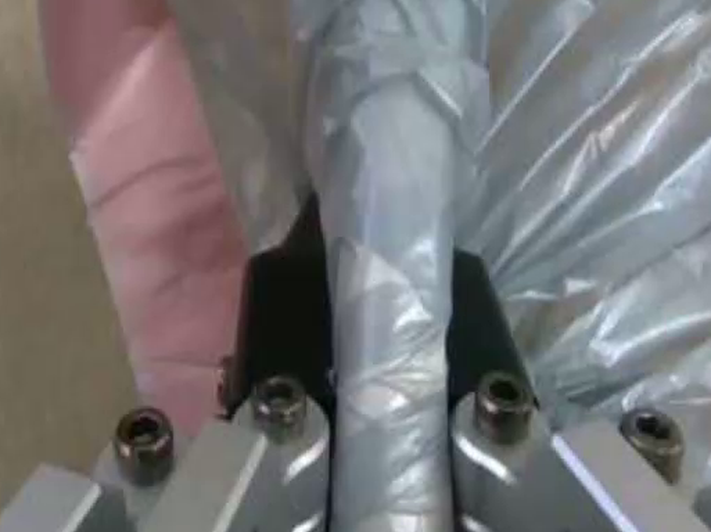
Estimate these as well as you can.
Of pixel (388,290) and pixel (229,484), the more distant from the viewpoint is pixel (388,290).
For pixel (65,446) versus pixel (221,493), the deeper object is pixel (65,446).
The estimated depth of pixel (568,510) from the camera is 8 cm.
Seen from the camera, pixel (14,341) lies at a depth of 33 cm.
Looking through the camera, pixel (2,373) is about 33 cm away.
